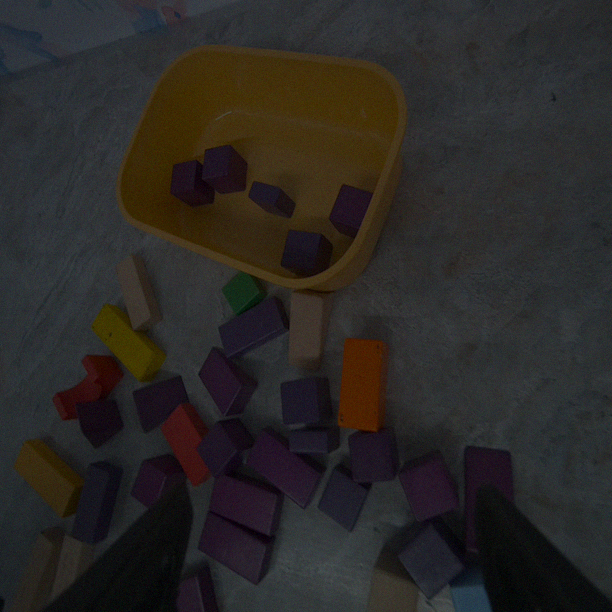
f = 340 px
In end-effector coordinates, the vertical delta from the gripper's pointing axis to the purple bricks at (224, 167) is 5.3 centimetres up.
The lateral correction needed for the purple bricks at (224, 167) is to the left.
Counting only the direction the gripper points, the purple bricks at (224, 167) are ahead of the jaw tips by 26.6 centimetres.
